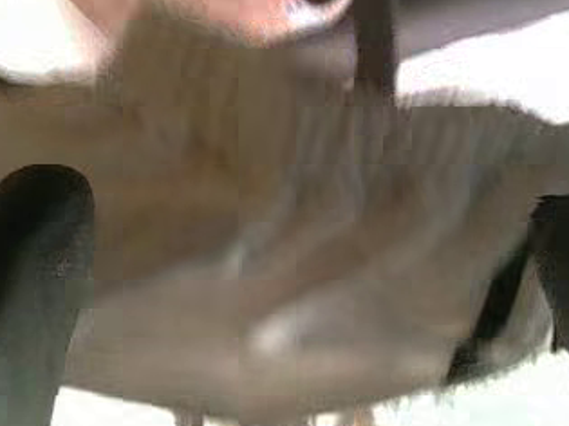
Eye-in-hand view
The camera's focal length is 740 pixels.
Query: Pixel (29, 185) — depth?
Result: 0.092 m
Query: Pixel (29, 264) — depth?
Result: 0.077 m
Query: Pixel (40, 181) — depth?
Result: 0.093 m
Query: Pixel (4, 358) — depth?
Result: 0.067 m
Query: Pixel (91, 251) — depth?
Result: 0.104 m
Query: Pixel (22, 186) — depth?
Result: 0.092 m
